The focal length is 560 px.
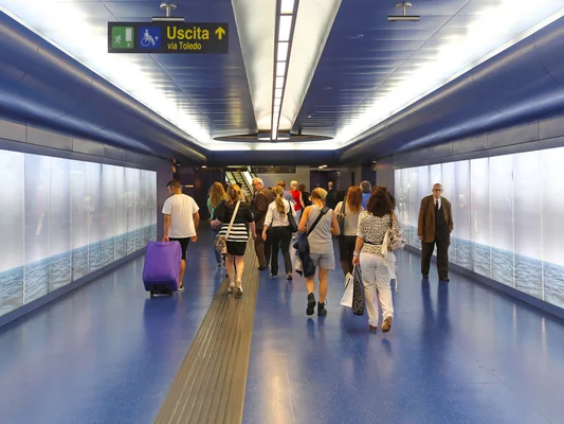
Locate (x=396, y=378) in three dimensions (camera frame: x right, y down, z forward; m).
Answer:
(1.01, 1.47, 4.91)

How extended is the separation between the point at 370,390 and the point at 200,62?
5124 millimetres

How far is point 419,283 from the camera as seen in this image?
9.94 m

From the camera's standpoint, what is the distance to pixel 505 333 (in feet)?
21.3

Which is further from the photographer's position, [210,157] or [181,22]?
[210,157]

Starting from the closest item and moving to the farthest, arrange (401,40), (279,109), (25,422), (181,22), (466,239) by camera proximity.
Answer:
(25,422), (181,22), (401,40), (466,239), (279,109)

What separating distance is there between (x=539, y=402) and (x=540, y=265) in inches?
160

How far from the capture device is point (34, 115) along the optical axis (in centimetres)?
716

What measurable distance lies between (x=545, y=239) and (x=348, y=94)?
191 inches

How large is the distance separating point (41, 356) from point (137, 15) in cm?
367

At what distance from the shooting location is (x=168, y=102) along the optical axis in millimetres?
12038

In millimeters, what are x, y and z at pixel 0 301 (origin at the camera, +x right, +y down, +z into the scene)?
(-3503, 1113, 6920)

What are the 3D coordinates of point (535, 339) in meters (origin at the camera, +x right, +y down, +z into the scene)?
(2.84, 1.43, 6.21)

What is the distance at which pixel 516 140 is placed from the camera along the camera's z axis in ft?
28.1

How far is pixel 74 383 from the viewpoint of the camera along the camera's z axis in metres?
4.86

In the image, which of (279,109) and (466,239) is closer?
(466,239)

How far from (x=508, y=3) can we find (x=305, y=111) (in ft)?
27.7

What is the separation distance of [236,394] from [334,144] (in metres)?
21.7

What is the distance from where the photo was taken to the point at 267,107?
47.3ft

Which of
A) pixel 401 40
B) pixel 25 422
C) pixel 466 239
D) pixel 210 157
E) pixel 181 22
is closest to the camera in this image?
pixel 25 422

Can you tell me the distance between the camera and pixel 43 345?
6.12 m

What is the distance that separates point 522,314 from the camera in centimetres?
753

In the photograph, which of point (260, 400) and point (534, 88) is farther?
point (534, 88)
